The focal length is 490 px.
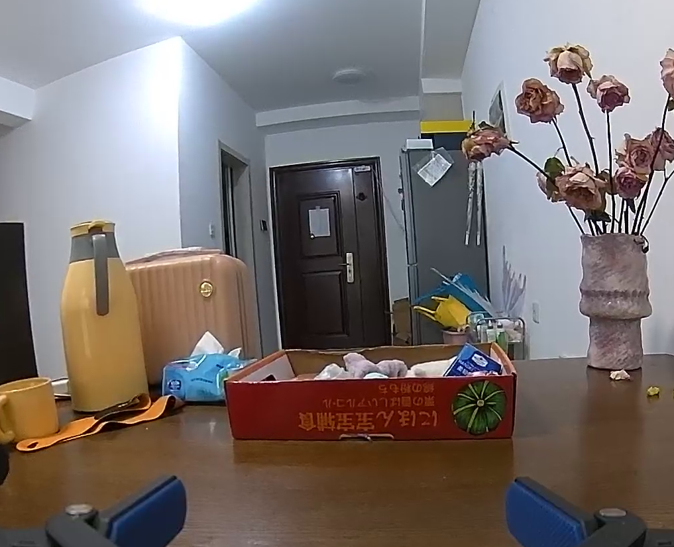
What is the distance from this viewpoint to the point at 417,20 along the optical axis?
3.226 m

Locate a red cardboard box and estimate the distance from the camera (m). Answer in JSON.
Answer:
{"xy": [370, 409], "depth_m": 0.514}

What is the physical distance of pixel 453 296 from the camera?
10.048ft

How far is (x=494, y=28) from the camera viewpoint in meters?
2.356

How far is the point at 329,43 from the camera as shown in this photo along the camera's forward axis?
11.697ft

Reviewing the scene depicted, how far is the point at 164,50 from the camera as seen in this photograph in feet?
10.315

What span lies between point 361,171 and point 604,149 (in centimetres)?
406.2

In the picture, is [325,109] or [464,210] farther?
[325,109]

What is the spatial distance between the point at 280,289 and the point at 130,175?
2441 millimetres

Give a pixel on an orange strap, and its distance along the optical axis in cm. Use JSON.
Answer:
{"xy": [102, 425], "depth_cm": 61.4}

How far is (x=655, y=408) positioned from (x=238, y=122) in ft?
14.553

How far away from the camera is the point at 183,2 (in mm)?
2702

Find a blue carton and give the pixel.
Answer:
(472, 363)

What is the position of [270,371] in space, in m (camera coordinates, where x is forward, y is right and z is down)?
(0.686, -0.095, 0.137)

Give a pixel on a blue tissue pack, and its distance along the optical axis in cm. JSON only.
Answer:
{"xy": [199, 379], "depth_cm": 73.2}

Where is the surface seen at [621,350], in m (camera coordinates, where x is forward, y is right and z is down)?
(0.753, 0.497, 0.116)

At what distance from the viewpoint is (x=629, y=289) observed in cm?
74.0

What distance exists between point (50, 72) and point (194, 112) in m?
1.263

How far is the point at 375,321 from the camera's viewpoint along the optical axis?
517.2 cm

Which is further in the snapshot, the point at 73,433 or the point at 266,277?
the point at 266,277

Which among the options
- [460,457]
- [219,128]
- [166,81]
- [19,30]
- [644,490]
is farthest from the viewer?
[219,128]
